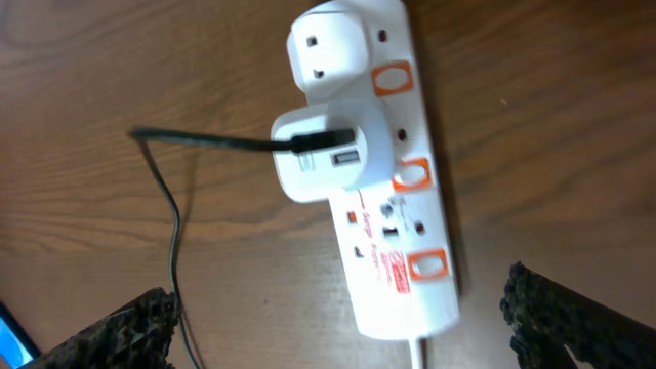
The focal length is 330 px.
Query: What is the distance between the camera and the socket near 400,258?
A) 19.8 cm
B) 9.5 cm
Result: A
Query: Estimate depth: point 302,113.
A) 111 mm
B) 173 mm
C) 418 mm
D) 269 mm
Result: B
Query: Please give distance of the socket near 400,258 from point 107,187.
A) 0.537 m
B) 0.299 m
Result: B
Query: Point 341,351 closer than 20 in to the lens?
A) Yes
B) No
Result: A
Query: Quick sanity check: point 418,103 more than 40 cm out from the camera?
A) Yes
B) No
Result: B
